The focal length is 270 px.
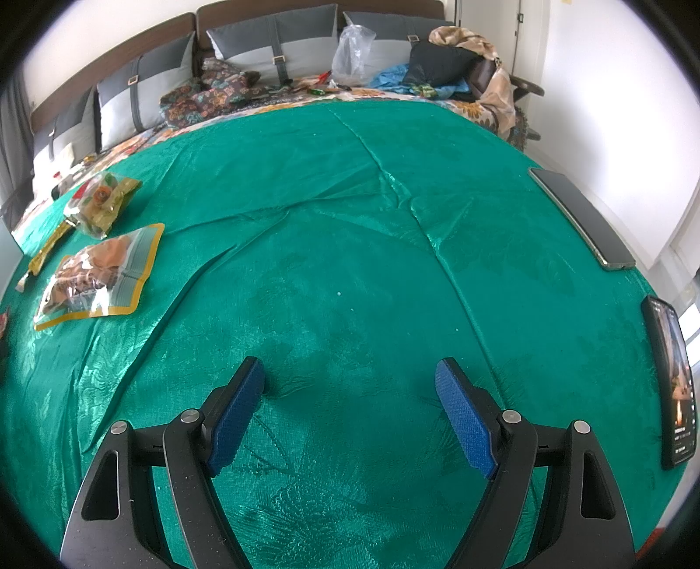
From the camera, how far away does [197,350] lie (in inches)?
5.01

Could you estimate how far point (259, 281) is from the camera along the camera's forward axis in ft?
0.510

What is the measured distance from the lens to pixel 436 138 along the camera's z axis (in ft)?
0.989

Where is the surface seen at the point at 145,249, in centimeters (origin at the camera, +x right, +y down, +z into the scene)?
(-16.1, -3.4, 17.1)

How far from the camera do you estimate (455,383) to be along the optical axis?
93 millimetres

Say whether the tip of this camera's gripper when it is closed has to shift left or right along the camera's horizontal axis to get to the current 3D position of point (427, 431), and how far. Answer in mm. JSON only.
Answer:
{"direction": "right", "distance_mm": 34}

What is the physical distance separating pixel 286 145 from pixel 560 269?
30.9cm

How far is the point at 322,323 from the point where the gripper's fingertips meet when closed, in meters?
0.026

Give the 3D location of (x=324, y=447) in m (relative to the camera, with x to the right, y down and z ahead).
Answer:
(-0.010, 0.066, 0.100)

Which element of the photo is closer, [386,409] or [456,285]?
[386,409]

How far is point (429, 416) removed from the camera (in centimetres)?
10.6

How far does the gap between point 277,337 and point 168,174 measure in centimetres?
29.5

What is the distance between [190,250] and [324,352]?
0.427ft

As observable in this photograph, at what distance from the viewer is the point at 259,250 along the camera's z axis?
17.1cm

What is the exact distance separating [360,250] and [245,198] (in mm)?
120

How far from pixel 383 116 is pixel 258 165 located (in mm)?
233

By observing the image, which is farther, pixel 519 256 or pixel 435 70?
pixel 435 70

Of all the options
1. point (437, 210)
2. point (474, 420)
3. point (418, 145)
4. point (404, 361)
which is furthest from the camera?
point (418, 145)

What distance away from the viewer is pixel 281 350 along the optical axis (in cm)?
12.9

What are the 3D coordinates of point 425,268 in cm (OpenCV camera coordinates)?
(4.8, -1.4, 15.9)

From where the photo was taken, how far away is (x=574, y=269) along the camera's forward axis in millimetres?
160

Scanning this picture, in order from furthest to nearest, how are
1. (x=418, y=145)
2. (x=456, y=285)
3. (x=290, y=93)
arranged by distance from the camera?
(x=290, y=93) > (x=418, y=145) > (x=456, y=285)

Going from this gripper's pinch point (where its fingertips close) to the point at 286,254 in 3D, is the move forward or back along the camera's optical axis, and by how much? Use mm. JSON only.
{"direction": "forward", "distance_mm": 39}

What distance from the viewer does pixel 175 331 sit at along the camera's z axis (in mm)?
134

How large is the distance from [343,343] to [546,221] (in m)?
0.219

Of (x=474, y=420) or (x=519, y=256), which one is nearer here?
(x=474, y=420)

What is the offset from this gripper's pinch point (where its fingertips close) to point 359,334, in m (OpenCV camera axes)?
(0.005, -0.015, 0.004)
